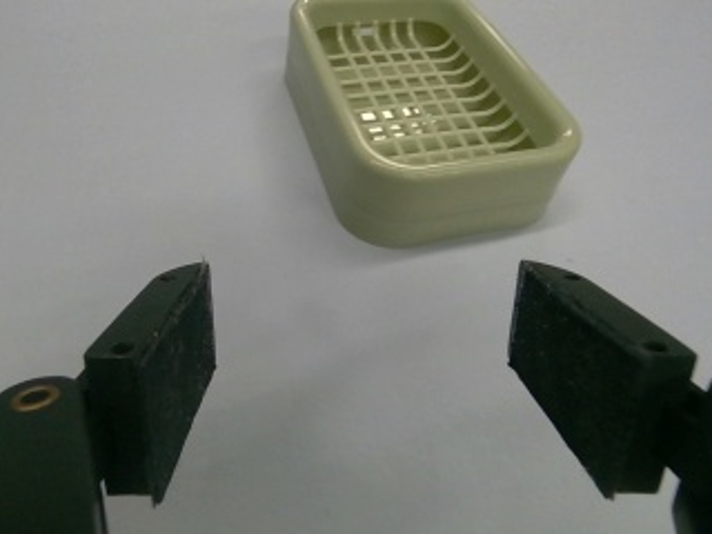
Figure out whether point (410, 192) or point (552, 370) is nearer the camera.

point (552, 370)

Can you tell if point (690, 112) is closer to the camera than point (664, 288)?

No

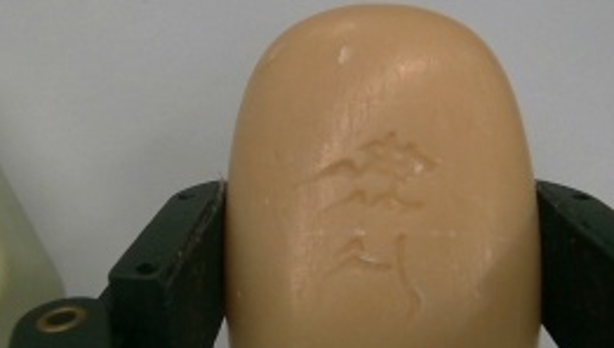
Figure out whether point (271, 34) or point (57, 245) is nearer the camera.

point (57, 245)

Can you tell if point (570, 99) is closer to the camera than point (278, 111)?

No

